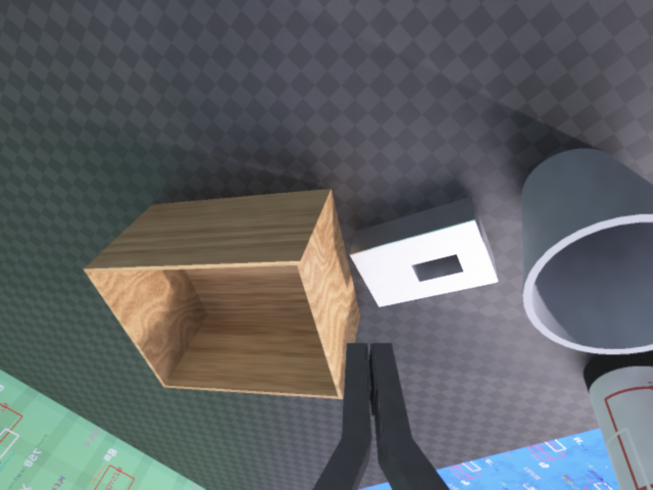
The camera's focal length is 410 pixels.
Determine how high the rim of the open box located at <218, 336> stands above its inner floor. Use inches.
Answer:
2.6 inches
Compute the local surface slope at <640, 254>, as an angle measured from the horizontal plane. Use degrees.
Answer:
82°
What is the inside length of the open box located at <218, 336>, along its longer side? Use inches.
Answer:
4.8 inches
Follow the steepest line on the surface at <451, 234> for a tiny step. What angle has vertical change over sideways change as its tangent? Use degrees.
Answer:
0°
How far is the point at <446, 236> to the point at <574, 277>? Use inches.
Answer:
2.4 inches
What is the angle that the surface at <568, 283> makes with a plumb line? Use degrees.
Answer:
8°
